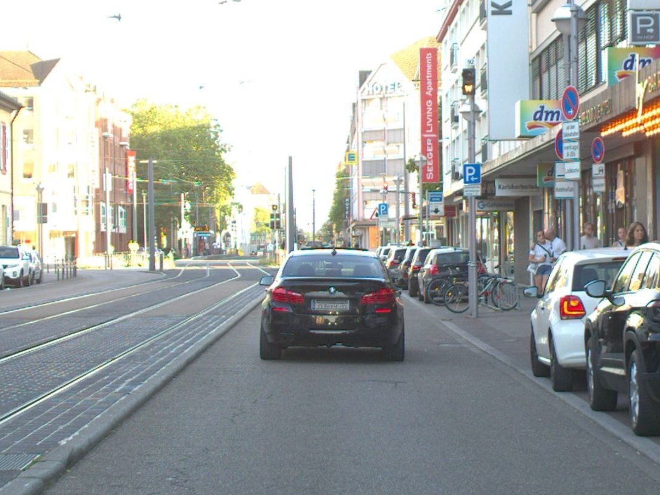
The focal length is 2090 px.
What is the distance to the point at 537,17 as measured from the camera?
63689 mm

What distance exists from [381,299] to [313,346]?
1.29m

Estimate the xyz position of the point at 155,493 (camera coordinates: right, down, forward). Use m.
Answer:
(-1.06, 1.49, 12.71)

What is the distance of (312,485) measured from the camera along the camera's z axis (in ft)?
43.5

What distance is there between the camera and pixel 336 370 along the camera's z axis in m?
25.3

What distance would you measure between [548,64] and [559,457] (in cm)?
4925

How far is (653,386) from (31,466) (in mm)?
5298

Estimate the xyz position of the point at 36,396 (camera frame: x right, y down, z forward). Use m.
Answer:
(-2.79, 1.41, 19.89)

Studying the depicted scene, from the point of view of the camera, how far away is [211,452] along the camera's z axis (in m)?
15.5

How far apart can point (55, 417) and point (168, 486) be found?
4550mm

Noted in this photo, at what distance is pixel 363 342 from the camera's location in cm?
2594

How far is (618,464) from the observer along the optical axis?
14.7m

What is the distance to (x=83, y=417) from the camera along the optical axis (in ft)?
57.1

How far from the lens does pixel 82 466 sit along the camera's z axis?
44.8 ft

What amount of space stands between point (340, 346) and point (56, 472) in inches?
558

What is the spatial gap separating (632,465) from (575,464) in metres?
0.40

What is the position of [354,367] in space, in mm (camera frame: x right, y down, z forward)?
(306, 1485, 25997)

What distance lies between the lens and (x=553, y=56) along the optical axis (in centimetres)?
6324
